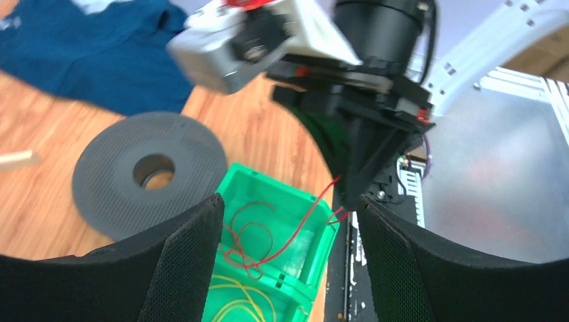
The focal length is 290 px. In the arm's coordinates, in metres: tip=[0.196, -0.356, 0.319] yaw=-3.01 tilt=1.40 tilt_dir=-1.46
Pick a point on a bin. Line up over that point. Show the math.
Bin: pixel (245, 182)
Spot straight below the gripper: (262, 274)
Error right in the image ≈ -0.032 m
Error up in the image ≈ 0.130 m
Image right, in the arm's axes = (cos(yaw), sin(yaw)) = (cos(-3.01), sin(-3.01)) = (-0.991, -0.131)
Image up, in the arm's axes = (-sin(yaw), cos(yaw)) = (0.131, -0.991)
Move = error right * image right + error up * image up = -0.032 * (-0.991, -0.131) + 0.130 * (0.131, -0.991) = (0.049, -0.125) m
New position = tip + move = (0.196, -0.356) + (0.049, -0.125) = (0.245, -0.481) m
Distance to move = sqrt(0.049^2 + (-0.125)^2) = 0.134 m
Lined up already (within 0.02 m)? 0.134 >= 0.02, so no
